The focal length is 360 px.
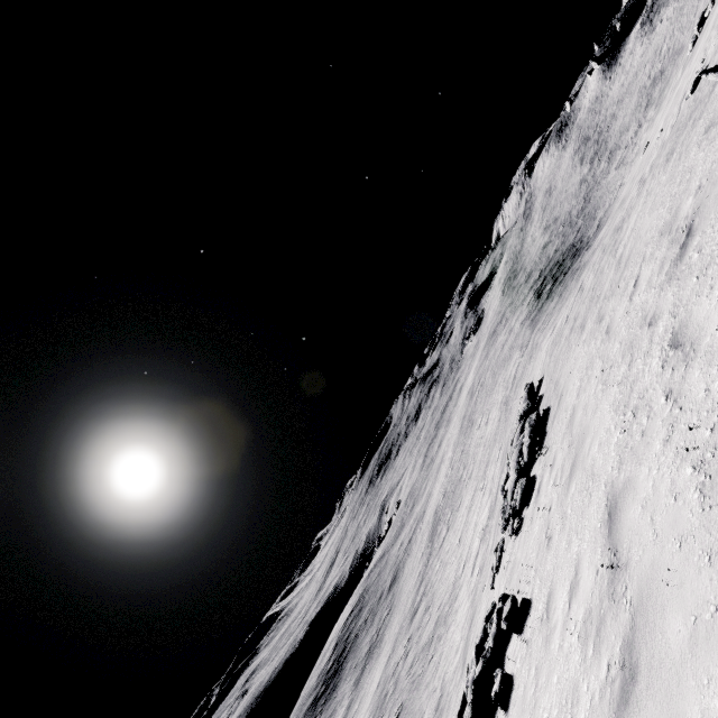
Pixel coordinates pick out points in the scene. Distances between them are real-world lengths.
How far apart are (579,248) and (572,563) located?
1529 inches

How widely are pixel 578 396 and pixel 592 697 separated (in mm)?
6082

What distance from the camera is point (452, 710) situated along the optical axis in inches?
616

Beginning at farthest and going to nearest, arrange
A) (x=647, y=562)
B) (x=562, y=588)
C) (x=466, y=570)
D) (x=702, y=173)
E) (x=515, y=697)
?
(x=466, y=570), (x=702, y=173), (x=515, y=697), (x=562, y=588), (x=647, y=562)

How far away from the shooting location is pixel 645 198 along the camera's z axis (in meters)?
10.9

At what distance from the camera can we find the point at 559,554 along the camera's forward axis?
5.75 m

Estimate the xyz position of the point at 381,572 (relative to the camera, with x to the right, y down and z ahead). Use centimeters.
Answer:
(391, 3630, 6097)

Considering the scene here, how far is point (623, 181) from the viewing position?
34.2m

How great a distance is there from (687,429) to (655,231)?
21.2ft

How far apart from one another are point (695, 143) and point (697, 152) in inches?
31.2

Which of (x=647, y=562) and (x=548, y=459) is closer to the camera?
(x=647, y=562)

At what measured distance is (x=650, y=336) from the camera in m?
5.36

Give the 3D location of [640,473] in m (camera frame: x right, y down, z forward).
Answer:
(3.03, 1.24, 3.87)

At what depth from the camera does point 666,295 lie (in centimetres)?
536

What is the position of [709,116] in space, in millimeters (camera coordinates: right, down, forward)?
(7118, -4932, 7289)

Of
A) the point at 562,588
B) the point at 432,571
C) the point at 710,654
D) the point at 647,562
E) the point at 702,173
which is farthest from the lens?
the point at 432,571

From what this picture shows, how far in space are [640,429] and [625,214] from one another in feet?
47.6

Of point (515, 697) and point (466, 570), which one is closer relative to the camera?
point (515, 697)

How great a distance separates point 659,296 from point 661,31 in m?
76.5

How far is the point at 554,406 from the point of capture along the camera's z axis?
35.6 feet

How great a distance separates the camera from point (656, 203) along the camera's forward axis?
884 centimetres

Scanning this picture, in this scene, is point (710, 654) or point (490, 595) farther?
point (490, 595)

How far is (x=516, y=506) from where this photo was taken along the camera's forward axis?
35.1 feet
